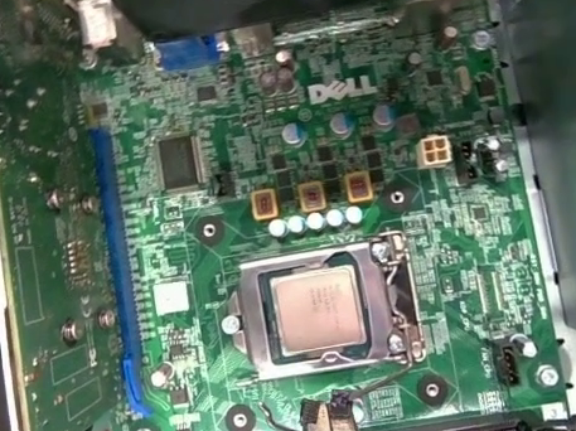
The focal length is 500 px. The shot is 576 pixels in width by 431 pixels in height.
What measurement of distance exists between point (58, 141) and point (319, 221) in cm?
9.5

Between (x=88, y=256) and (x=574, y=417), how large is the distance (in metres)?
0.180

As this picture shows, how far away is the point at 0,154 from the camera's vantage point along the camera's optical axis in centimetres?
13.5

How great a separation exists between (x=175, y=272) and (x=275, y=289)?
0.041 meters

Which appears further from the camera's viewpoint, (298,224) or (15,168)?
(298,224)

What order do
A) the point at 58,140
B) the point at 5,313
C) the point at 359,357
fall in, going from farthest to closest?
the point at 359,357, the point at 58,140, the point at 5,313

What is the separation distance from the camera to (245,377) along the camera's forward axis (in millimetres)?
196

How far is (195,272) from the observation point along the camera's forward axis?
20.0 cm

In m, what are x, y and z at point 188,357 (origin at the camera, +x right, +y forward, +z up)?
(-0.039, 0.198, -0.056)

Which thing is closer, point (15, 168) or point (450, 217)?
point (15, 168)

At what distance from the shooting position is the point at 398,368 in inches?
7.54

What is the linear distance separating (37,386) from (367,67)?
15.9 centimetres

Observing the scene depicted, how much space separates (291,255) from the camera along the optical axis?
19.3 centimetres

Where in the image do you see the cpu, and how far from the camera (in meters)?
(320, 316), 0.189 meters

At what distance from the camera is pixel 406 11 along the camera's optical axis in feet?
0.605

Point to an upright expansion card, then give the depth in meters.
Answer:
(30, 221), 0.143 meters

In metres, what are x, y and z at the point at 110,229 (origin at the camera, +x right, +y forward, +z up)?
(-0.068, 0.191, -0.006)

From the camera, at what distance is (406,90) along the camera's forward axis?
0.647 ft

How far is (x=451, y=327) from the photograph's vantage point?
191 mm

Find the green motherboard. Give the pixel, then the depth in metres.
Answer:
(448, 233), 0.193 metres
